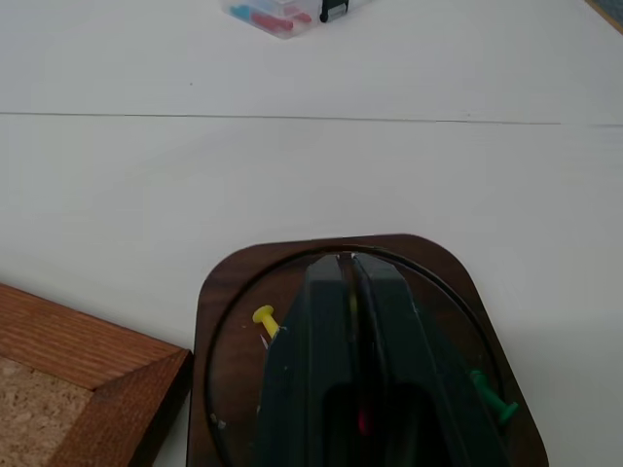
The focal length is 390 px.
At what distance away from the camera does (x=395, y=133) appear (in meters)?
0.209

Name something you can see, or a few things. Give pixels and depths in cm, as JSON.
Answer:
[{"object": "dark brown tray", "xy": [226, 292], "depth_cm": 13.9}, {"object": "yellow pushpin", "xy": [264, 317], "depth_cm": 13.4}]

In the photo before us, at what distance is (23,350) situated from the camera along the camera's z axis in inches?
4.75

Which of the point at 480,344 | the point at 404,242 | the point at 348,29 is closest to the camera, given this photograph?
the point at 480,344

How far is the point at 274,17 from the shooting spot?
0.921 feet

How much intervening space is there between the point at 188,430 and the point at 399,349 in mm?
83

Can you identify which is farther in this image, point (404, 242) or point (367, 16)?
point (367, 16)

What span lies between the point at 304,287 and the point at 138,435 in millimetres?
69

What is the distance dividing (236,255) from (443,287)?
0.259ft

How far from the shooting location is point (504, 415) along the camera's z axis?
11.1 cm

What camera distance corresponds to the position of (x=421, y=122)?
216 millimetres

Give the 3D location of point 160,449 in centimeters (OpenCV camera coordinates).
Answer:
(-4.3, 6.2, 11.0)

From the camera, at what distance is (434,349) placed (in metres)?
0.062

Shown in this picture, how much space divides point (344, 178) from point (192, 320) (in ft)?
0.315

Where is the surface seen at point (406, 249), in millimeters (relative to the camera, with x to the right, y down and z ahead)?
(39, 6, 154)

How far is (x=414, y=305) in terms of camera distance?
69 millimetres

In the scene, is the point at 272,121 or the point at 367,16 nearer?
the point at 272,121

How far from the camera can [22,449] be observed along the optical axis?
10.6 centimetres
